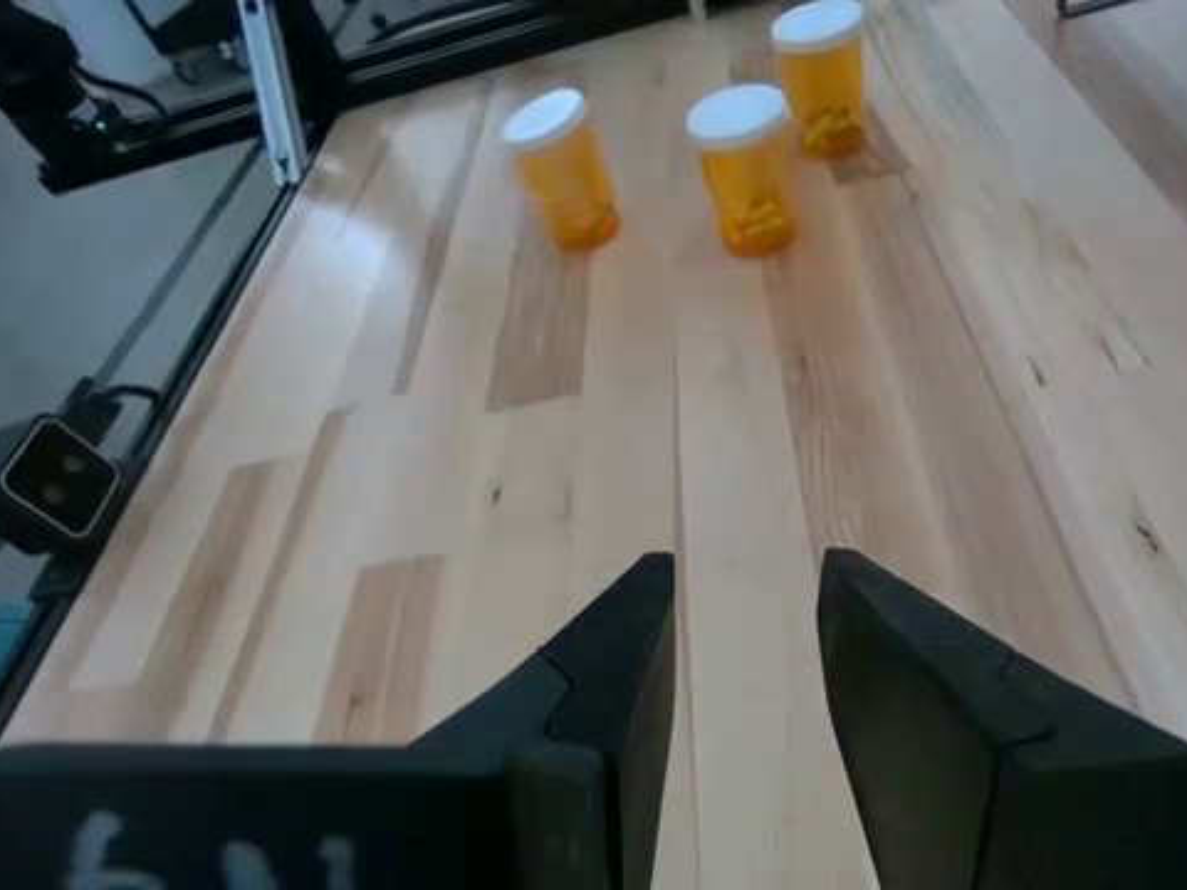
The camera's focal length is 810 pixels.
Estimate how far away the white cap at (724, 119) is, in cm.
34.4
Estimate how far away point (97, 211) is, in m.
3.12
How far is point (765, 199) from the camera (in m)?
0.37
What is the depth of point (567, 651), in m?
0.07
